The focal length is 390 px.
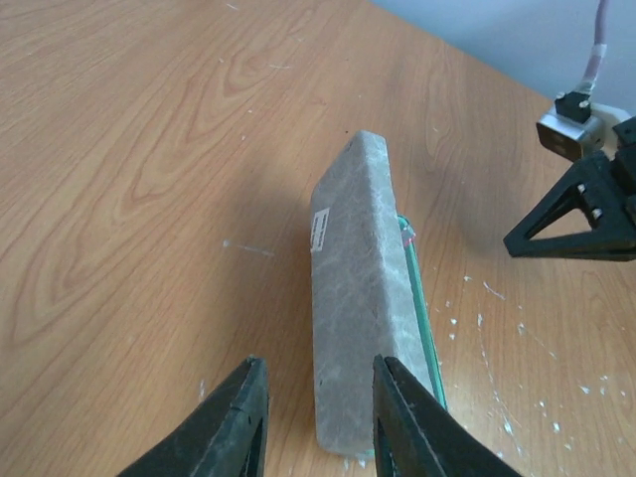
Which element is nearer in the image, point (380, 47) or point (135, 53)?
point (135, 53)

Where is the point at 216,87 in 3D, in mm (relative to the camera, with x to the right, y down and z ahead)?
(-84, -130, 332)

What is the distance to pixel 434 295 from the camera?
0.924ft

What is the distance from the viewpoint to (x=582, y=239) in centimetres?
26.0

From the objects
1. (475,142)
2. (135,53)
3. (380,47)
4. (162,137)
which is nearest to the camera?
(162,137)

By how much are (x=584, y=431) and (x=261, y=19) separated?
474mm

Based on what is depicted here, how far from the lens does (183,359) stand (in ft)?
0.652

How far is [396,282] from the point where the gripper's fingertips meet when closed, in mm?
81

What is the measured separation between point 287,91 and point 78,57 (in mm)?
171

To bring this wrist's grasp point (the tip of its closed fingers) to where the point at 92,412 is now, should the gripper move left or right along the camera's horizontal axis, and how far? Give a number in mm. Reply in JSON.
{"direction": "left", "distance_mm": 101}

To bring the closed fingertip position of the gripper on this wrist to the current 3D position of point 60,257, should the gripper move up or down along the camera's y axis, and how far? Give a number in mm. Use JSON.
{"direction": "up", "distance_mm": 25}

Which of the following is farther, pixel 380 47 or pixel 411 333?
pixel 380 47

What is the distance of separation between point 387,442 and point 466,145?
15.75 inches

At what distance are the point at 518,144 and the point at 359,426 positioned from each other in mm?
430

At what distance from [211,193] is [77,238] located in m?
0.086

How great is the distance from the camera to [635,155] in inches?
9.14

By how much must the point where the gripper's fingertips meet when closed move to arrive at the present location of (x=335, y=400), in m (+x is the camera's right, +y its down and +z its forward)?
(0.008, 0.036, 0.075)

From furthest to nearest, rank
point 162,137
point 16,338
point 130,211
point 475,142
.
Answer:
point 475,142, point 162,137, point 130,211, point 16,338

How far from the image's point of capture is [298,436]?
0.196 metres

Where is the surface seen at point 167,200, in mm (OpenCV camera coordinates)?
(-95, -26, 250)

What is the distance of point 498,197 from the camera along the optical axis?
38.5cm

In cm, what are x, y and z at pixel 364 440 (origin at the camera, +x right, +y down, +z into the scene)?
(1.9, 7.7, 14.8)

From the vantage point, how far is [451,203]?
0.353 m

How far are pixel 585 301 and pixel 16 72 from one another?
48.3 cm

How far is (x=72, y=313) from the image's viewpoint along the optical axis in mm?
193

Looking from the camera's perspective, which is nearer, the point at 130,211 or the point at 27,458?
the point at 27,458

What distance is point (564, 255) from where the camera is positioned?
278 millimetres
